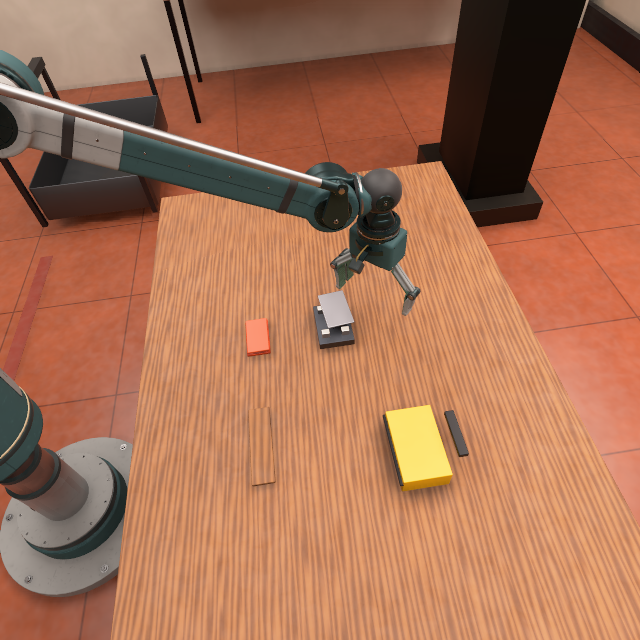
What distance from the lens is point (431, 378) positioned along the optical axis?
1.148 metres

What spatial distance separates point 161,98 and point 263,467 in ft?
12.215

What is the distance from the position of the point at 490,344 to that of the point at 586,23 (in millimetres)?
4448

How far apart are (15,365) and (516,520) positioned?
2.236 metres

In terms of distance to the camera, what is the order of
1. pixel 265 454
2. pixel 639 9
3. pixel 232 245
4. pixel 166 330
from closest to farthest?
pixel 265 454, pixel 166 330, pixel 232 245, pixel 639 9

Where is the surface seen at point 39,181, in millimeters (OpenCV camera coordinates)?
(-1617, -798, 2760)

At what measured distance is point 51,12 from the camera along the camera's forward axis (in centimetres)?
363.2

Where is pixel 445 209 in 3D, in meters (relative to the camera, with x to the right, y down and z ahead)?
(0.404, -0.356, 1.543)

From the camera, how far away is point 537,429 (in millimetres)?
1051

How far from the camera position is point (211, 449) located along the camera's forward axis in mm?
1065

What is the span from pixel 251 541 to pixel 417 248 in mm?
922

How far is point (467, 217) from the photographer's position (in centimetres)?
151.2

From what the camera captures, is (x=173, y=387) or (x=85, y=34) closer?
(x=173, y=387)

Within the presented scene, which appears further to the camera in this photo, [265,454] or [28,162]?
[28,162]

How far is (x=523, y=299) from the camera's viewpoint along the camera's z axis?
7.631 feet

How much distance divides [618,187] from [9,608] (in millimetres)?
3522

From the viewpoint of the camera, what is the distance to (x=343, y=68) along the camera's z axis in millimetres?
4027

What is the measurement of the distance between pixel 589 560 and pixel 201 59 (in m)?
4.369

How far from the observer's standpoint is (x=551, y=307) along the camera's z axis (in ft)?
7.496

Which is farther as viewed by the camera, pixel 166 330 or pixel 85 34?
pixel 85 34

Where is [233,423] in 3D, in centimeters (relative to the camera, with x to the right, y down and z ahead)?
(-19.9, 23.8, 110.2)

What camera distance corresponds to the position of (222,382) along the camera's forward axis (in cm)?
117.4

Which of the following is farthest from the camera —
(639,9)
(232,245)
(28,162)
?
(639,9)
